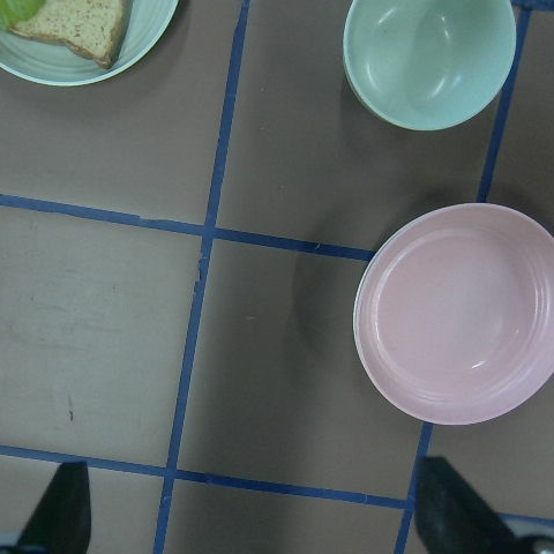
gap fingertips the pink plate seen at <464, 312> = 40.9 cm.
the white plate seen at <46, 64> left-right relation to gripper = Left.
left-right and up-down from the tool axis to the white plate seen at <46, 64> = Left: 15.1 cm and up: 21.0 cm.
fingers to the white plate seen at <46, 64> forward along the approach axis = 32.3 cm.
